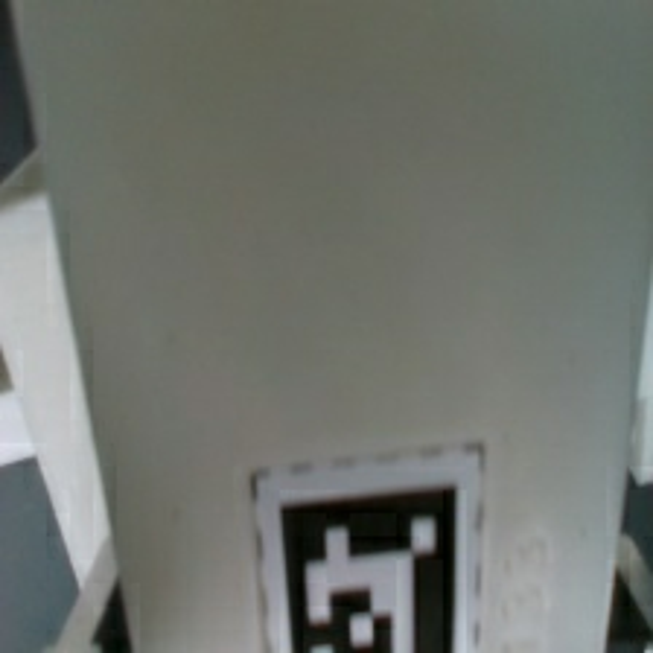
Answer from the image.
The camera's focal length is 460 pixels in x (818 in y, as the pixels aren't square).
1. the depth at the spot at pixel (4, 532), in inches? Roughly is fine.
around 10 in
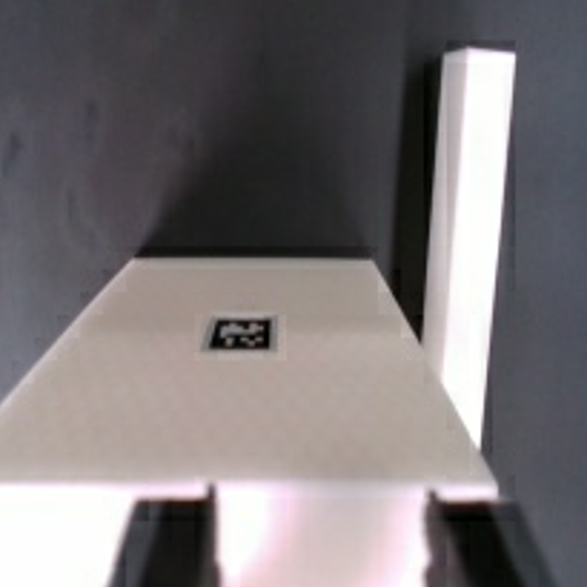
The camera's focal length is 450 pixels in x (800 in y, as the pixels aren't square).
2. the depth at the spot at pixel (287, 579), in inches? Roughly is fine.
around 4 in
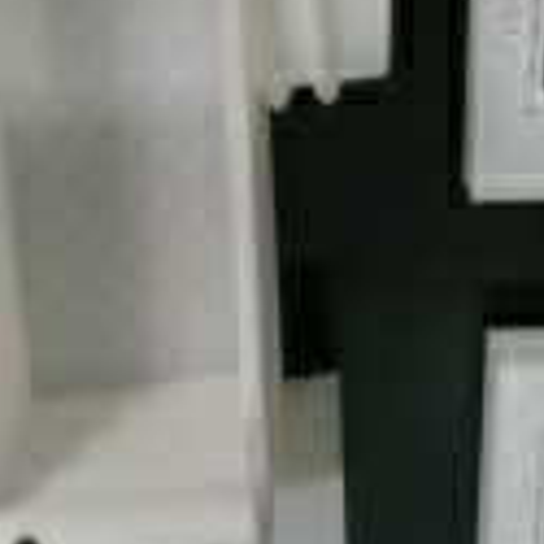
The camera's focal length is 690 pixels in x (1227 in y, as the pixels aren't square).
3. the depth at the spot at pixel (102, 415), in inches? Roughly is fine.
around 7 in
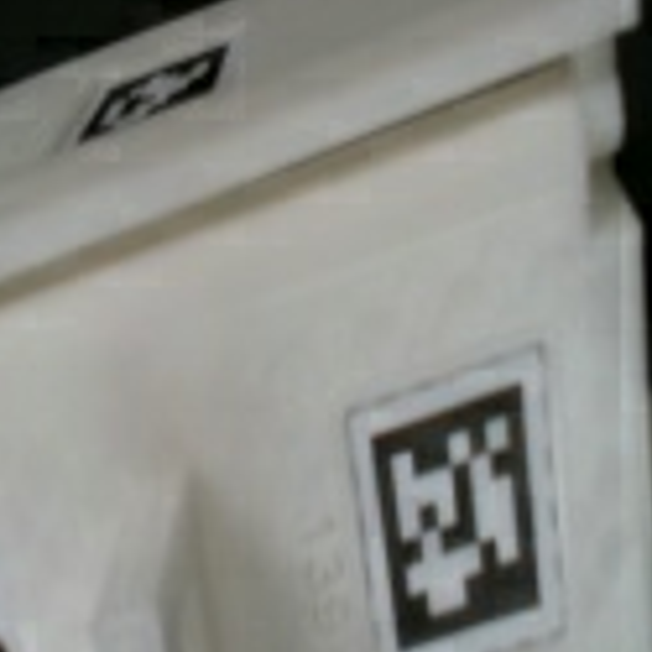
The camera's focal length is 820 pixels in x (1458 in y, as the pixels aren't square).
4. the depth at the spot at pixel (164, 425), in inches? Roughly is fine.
around 4 in
